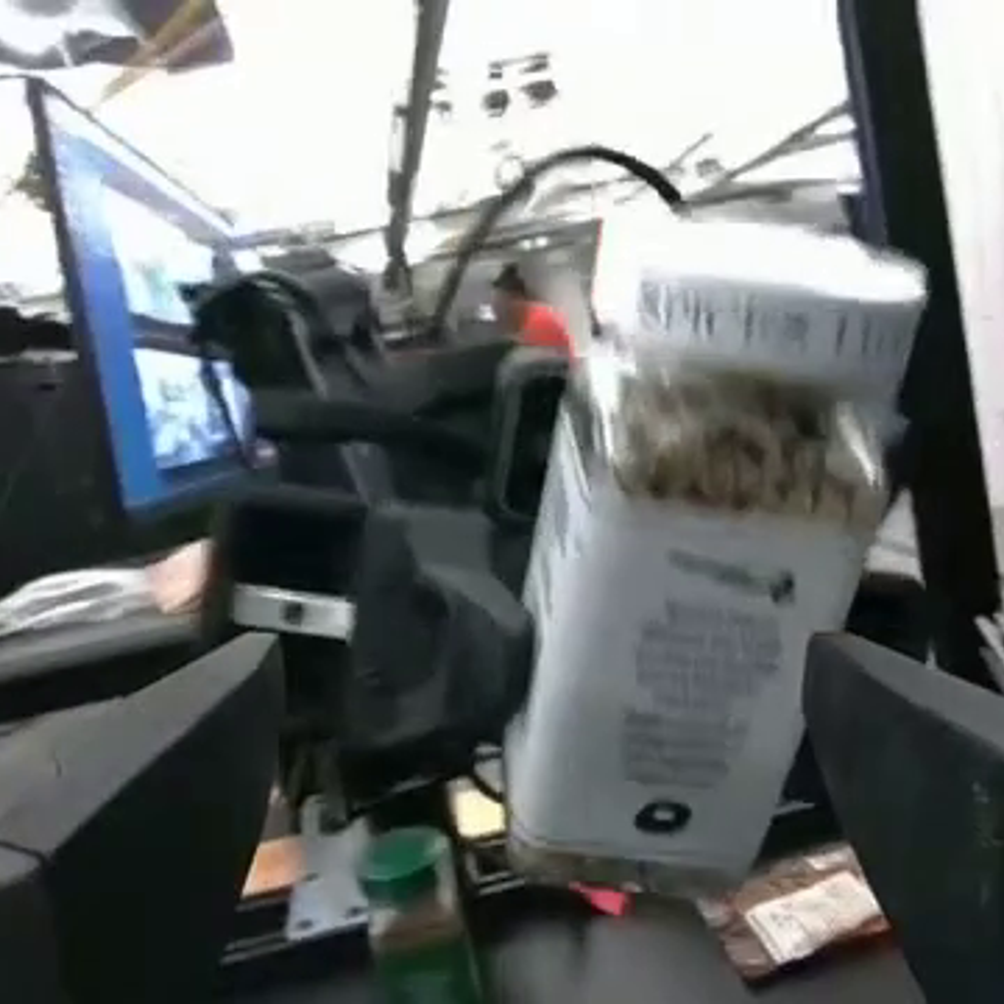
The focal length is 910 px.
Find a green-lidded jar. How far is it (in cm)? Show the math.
Position in the image: (422, 952)
Opposite edges: (368, 932), (458, 911)
Size in pixels = √((458 − 368)² + (932 − 911)²) = 92 px
Actual size ≈ 4.1 cm
Distance = focal length × actual size ÷ size in pixels = 910 × 4.1 ÷ 92 = 40.6 cm
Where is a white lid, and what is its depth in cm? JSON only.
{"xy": [776, 297], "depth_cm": 14.2}
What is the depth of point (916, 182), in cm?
51.2
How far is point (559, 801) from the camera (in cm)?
16.6
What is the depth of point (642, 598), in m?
0.151
